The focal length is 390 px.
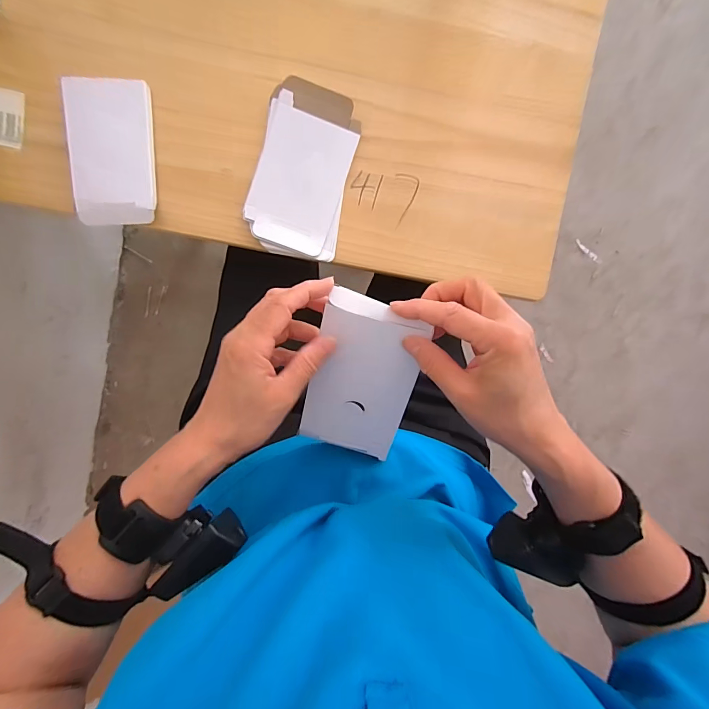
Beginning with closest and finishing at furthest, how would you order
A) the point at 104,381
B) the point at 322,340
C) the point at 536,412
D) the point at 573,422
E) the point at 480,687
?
the point at 480,687, the point at 536,412, the point at 322,340, the point at 104,381, the point at 573,422

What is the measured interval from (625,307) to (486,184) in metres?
0.763

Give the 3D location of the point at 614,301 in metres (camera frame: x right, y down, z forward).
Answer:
(0.673, -0.137, 1.005)

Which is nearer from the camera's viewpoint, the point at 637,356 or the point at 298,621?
the point at 298,621

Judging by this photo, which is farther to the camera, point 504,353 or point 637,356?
point 637,356

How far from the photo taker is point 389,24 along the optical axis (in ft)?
1.539

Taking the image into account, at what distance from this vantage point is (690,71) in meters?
0.938

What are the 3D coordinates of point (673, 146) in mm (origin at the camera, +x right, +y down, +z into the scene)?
(774, -505, 943)

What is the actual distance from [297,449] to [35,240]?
0.557 meters

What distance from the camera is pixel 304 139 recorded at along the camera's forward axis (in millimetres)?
450

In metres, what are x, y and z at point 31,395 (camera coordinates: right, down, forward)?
(-0.560, 0.071, 0.674)

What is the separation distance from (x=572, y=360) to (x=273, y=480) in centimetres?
91.0

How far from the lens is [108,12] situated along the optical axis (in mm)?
422

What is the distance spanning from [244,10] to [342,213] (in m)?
0.256

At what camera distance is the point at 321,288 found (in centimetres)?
28.6

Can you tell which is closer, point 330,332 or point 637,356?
point 330,332

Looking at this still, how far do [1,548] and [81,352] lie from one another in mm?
638

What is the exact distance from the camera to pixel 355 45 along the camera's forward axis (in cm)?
46.9

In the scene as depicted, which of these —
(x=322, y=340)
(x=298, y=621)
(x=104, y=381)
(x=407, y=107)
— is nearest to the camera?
(x=298, y=621)

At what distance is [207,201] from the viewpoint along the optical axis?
1.494 feet

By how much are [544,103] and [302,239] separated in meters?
0.342

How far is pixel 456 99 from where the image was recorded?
0.482 m

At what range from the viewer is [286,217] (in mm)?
458
